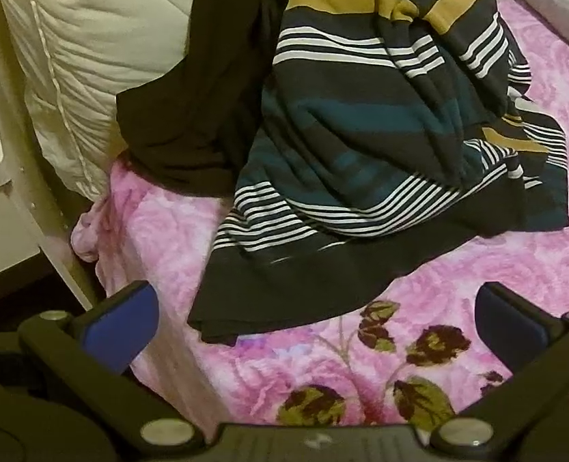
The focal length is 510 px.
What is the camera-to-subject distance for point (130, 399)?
7.3 centimetres

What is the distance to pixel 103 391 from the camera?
7.5 centimetres

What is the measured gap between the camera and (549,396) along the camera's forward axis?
0.222ft

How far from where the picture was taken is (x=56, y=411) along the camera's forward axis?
66mm

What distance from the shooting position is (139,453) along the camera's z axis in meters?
0.063

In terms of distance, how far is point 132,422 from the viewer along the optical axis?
6.8cm

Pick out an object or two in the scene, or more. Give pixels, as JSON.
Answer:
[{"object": "striped garment", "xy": [382, 138]}, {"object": "black garment", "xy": [218, 56]}, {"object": "cream headboard cushion", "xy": [102, 1]}]

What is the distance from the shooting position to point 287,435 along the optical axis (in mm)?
65
